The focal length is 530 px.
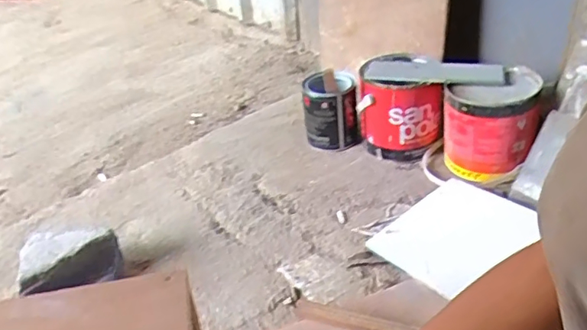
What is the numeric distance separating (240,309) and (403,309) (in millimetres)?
223

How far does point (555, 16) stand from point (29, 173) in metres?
1.132

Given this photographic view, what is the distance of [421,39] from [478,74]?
203 millimetres

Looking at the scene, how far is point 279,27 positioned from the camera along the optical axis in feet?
6.592

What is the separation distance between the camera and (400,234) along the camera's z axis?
2.655ft

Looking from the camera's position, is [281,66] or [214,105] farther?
[281,66]

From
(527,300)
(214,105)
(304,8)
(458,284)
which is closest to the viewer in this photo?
(527,300)

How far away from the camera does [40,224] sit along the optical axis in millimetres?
931

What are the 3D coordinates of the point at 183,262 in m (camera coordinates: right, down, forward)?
(-0.173, 0.153, 0.835)

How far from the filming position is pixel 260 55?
1759 mm

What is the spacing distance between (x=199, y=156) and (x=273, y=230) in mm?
289

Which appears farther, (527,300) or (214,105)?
(214,105)

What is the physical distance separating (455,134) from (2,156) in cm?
98.4

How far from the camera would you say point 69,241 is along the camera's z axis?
776 mm

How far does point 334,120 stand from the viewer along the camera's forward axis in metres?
1.063

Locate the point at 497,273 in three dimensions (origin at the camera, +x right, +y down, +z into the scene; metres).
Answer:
(0.171, 0.091, 0.444)

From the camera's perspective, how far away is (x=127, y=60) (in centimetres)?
159.1

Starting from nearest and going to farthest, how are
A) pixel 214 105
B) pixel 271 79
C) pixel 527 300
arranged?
pixel 527 300 → pixel 214 105 → pixel 271 79

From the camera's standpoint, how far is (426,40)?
1.111m

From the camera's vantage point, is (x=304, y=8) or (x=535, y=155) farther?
(x=304, y=8)

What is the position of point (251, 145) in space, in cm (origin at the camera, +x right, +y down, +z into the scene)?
(-8.7, -4.1, 111.4)

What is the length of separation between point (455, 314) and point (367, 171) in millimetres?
598

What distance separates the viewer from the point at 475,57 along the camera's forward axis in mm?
1137
